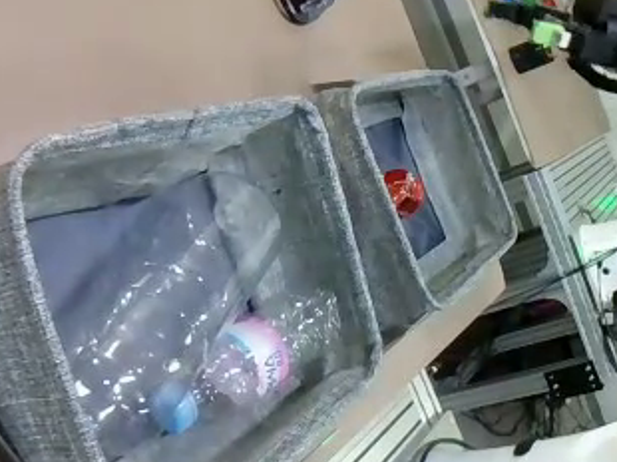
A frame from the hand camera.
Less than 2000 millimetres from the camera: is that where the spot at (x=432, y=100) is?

yep

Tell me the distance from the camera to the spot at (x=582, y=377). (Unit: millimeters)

roughly 1906 millimetres

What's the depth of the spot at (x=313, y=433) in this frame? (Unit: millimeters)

roughly 471 millimetres

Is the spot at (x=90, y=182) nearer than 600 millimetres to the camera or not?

yep

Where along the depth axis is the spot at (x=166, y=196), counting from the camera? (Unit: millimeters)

roughly 531 millimetres

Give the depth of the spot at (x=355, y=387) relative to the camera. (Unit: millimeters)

roughly 523 millimetres

